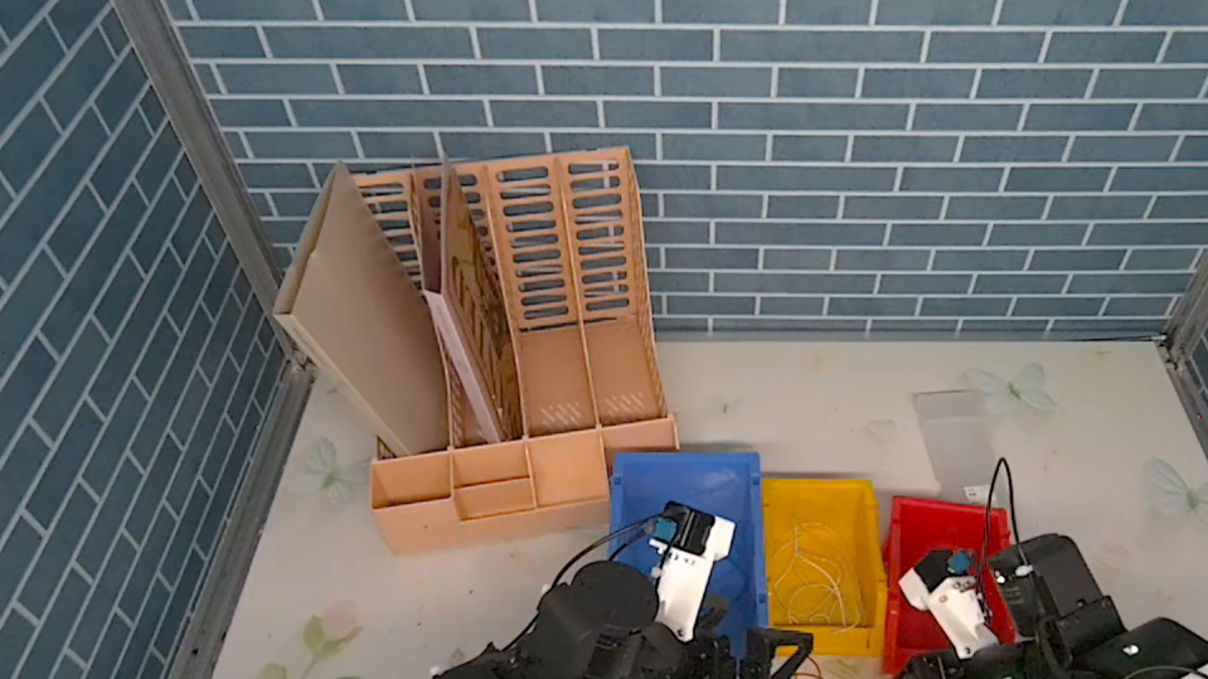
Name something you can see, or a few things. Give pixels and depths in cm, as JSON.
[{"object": "beige folder board", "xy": [349, 287], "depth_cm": 99.0}, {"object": "peach desk file organizer", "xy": [558, 248], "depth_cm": 111.6}]
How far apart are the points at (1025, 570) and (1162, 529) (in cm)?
48.1
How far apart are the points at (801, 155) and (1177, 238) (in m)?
0.50
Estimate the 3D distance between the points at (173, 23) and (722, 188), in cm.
59.2
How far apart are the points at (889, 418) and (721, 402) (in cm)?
21.1
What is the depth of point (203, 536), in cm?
104.4
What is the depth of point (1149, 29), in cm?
95.3
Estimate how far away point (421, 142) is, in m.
1.05
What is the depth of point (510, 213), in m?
1.08
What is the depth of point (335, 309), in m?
0.99
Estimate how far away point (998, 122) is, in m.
1.03
